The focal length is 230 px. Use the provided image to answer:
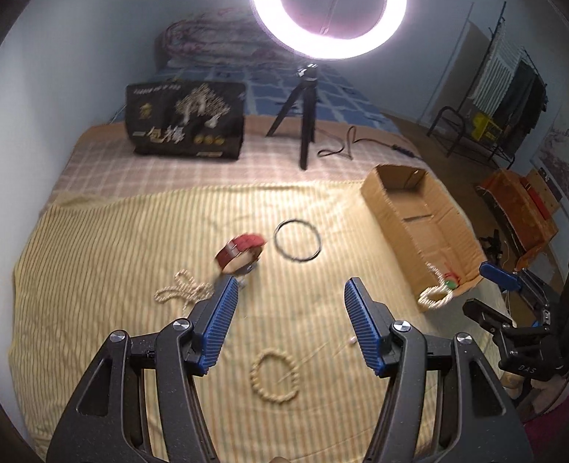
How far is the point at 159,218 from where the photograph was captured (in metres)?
0.300

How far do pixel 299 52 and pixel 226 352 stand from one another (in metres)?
0.441

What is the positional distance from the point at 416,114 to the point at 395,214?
6.871ft

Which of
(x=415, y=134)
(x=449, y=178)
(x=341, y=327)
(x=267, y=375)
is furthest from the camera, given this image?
(x=415, y=134)

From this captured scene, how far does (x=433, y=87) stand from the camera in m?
1.451

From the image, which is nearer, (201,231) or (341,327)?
(341,327)

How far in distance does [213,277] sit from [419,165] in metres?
0.599

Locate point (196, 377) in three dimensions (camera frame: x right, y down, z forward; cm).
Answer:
(-9.6, 15.9, 19.8)

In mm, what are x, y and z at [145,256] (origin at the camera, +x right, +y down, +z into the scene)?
(-184, 35, 262)

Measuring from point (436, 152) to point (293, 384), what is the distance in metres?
1.942

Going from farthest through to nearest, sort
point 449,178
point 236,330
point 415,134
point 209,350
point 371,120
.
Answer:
point 415,134, point 449,178, point 371,120, point 236,330, point 209,350

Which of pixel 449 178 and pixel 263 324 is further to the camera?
pixel 449 178

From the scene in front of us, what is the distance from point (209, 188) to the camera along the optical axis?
1.138ft

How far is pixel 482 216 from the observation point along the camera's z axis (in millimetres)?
1112

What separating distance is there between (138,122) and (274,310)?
0.397 metres

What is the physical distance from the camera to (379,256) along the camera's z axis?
1.092 feet

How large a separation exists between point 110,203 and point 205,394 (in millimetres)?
313

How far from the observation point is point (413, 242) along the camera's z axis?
11.20 inches

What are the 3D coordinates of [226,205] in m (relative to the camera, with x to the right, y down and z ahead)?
(-0.089, -0.039, 0.339)

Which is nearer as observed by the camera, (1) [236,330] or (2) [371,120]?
(1) [236,330]

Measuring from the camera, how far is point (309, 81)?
342mm

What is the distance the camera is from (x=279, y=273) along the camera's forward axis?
29.0 cm

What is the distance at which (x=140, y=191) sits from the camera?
0.321 m
